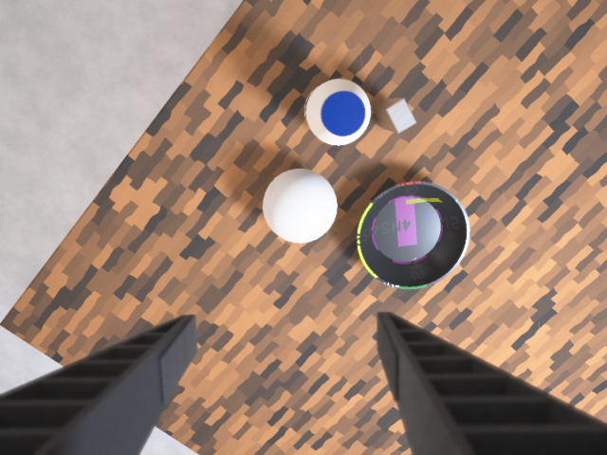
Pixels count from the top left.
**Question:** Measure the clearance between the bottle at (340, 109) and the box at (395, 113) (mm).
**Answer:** 14 millimeters.

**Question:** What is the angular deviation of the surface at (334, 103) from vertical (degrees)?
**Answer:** 90 degrees.

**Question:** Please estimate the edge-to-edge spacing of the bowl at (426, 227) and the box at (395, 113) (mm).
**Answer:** 48 millimeters.

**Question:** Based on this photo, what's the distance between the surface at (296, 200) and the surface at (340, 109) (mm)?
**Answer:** 94 millimeters.

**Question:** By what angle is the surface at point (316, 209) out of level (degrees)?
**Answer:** 25 degrees.

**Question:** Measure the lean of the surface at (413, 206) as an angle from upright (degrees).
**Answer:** 90 degrees.

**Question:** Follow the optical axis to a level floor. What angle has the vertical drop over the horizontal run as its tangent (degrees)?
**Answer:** 74 degrees.

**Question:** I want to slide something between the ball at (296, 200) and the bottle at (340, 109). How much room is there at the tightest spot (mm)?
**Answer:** 30 millimeters.

